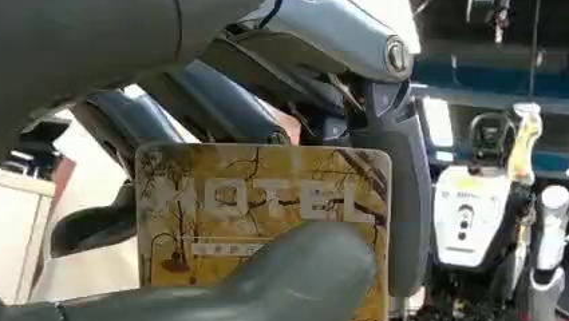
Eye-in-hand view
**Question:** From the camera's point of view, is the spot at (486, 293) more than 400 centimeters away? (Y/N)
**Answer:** N

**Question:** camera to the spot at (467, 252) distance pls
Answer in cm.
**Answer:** 167.5 centimeters

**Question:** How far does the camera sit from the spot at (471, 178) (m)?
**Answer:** 1.752 meters

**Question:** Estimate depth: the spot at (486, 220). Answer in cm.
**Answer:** 168.4 centimeters

